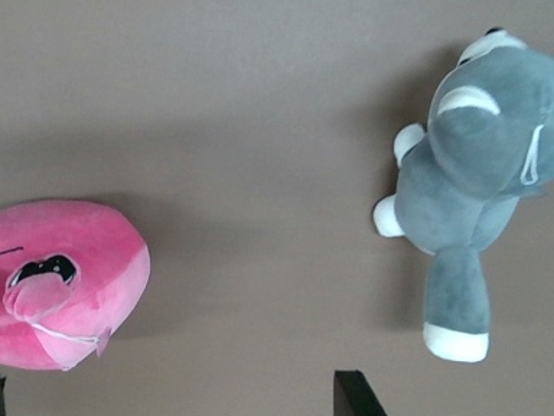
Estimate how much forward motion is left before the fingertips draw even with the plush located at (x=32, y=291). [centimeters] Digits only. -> 20.3
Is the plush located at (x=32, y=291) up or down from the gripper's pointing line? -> down
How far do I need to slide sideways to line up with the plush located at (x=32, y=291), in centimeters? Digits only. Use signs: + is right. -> -10.3
